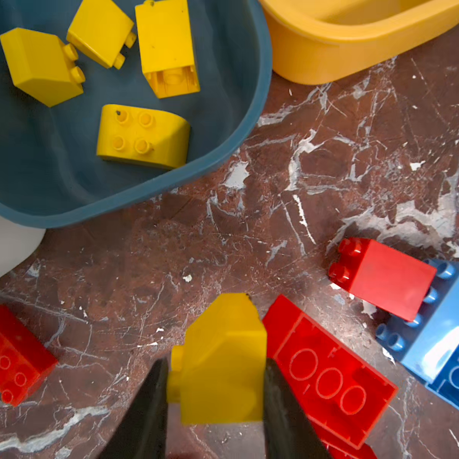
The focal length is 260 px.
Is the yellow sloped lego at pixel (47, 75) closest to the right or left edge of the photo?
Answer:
left
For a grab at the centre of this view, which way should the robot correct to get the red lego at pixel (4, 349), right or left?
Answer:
left
